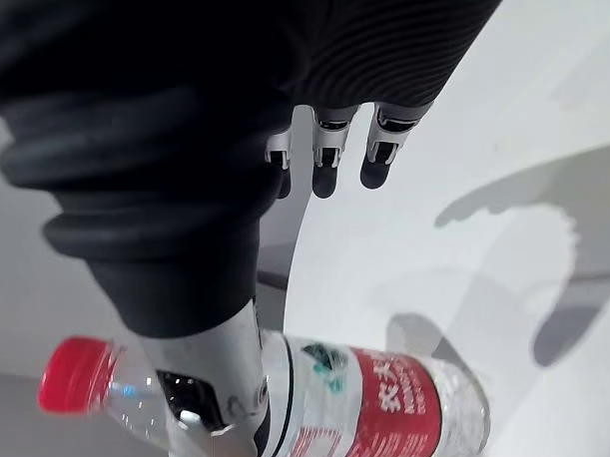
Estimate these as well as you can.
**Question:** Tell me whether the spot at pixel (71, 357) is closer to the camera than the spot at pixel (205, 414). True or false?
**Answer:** False.

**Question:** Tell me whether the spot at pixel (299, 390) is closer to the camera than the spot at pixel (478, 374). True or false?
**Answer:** True.

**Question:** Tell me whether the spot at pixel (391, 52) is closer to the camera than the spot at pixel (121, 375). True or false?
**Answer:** True.

